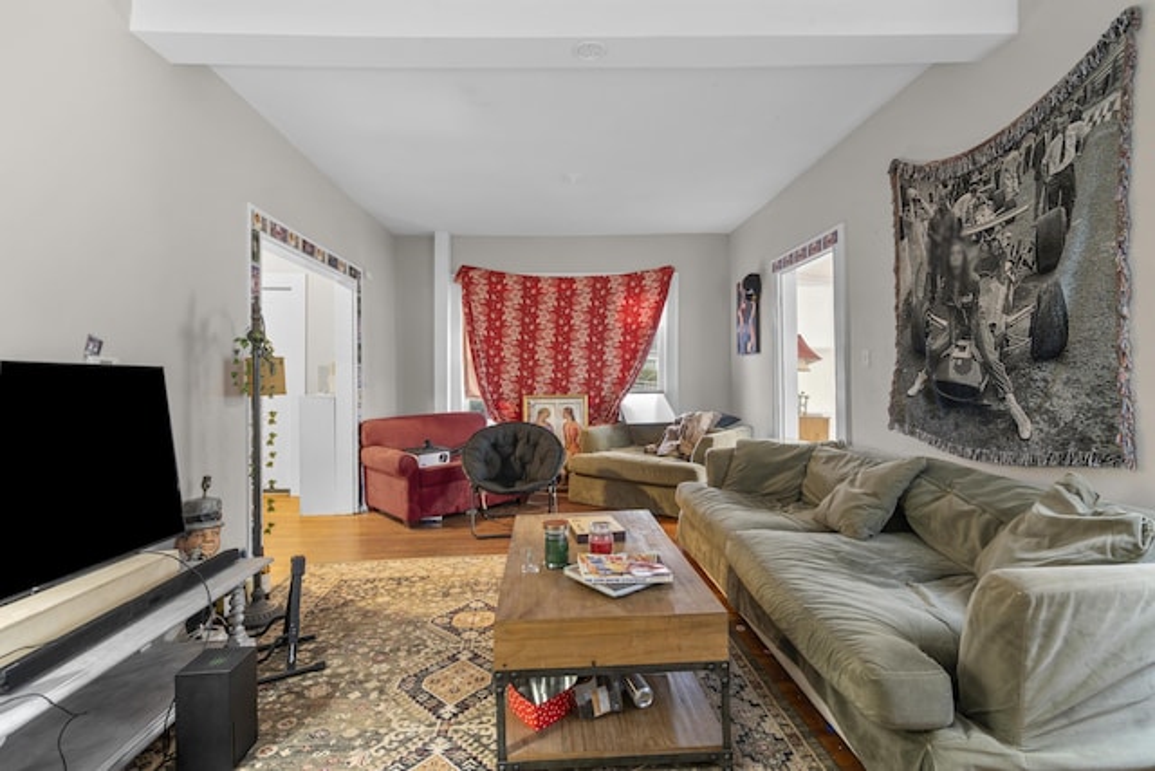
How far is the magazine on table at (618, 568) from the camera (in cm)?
192.0
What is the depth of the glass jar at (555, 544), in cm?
204.1
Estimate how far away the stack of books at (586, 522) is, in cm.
249.3
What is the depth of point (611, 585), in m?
1.789
